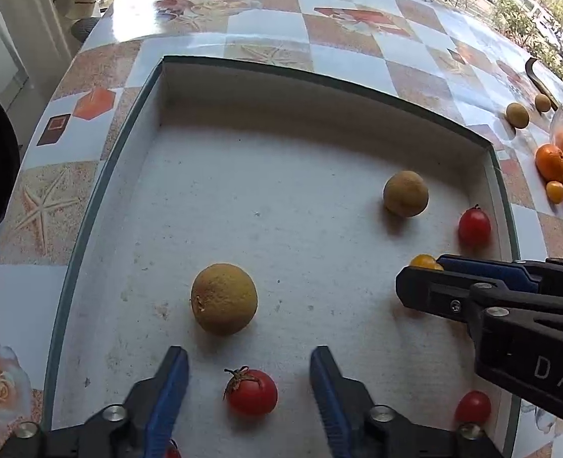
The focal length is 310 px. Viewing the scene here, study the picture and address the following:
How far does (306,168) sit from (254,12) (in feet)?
0.62

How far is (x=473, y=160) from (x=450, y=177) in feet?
0.07

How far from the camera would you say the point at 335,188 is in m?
0.17

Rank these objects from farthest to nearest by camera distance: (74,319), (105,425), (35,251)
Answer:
(35,251)
(74,319)
(105,425)

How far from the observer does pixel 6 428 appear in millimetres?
86

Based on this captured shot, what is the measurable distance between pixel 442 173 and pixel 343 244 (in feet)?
0.32

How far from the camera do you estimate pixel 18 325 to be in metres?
0.11

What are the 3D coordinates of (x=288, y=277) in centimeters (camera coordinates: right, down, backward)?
(0.3, 2.2, -14.1)

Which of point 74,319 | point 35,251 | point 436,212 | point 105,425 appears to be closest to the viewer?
point 105,425

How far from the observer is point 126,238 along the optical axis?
136 millimetres

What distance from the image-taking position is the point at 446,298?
10.5 centimetres

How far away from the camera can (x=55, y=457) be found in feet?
0.15

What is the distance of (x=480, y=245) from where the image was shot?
16.5 centimetres

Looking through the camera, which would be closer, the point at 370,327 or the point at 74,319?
the point at 74,319

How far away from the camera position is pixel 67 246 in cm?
13.2

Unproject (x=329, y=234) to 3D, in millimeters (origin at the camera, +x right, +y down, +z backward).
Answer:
(24, 2, -154)

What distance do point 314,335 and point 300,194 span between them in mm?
71

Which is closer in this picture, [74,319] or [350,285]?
[74,319]

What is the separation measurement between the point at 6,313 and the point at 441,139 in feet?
0.90

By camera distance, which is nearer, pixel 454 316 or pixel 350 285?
pixel 454 316

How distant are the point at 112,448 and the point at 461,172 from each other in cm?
23.6

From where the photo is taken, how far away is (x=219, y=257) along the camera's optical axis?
14.0cm

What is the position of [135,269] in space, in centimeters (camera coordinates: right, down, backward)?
(-6.7, 1.7, -13.1)
